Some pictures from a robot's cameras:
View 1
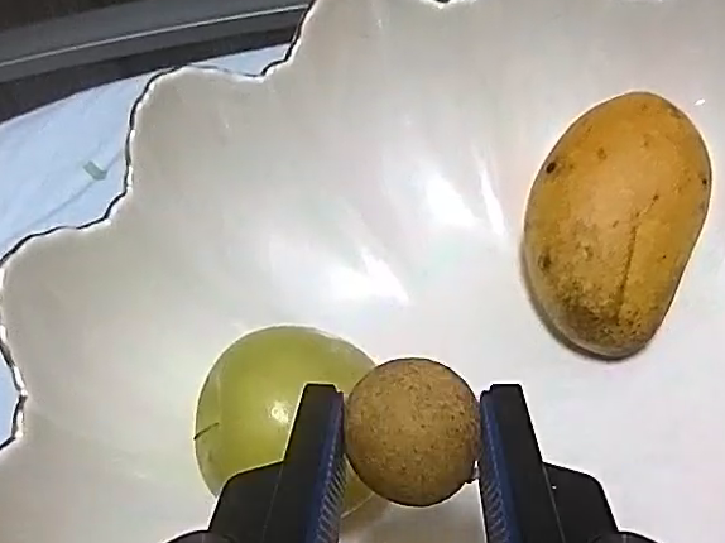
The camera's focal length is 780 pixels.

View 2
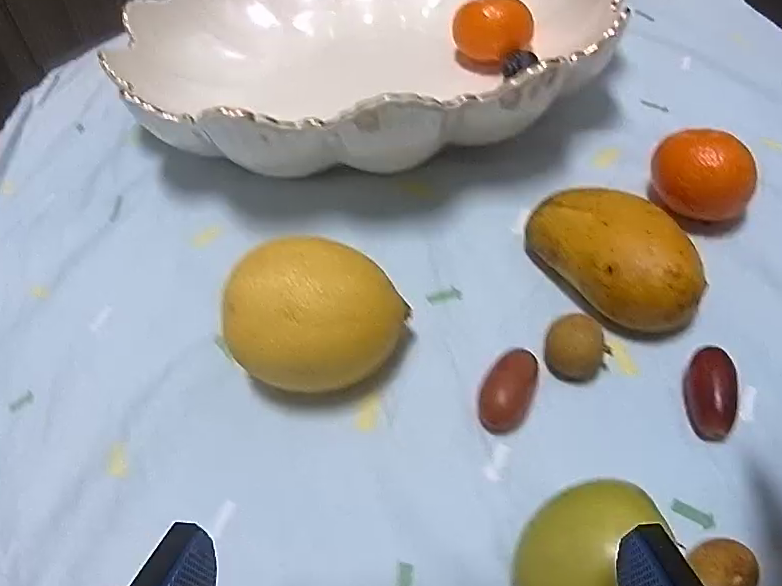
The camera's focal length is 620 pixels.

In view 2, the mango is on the right.
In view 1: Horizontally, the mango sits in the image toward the right.
